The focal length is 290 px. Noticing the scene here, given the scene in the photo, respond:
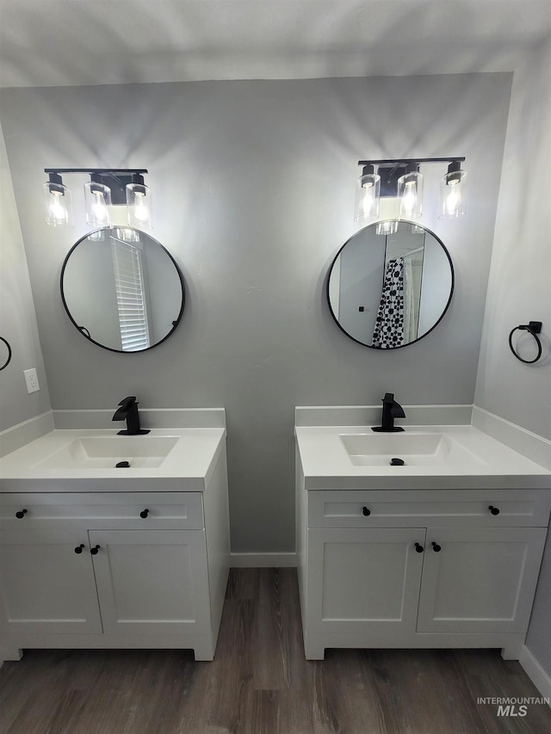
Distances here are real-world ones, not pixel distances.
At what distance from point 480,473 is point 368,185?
125 cm

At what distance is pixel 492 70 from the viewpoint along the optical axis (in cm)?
127

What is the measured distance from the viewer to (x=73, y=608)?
1229mm

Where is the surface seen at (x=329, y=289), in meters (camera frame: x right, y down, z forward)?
(0.27, -0.38, 1.44)

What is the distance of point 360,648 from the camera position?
1.29 m

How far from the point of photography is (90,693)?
1.18 m

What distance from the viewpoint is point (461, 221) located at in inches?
54.9

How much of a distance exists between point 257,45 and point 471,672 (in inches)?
107

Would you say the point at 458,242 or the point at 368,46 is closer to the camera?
the point at 368,46

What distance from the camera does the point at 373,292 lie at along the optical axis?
1.45m

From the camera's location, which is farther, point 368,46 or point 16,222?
point 16,222

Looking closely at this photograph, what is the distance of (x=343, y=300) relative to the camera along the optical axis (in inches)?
57.1

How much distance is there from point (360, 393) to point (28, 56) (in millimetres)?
2050

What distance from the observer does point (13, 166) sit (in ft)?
4.44

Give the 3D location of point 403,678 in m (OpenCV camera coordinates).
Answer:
(0.53, 1.30, 1.22)

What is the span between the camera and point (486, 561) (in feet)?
3.89

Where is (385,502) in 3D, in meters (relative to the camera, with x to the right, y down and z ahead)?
(0.43, 0.53, 1.14)

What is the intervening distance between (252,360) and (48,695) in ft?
5.29

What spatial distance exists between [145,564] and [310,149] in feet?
6.37

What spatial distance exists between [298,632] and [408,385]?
51.9 inches
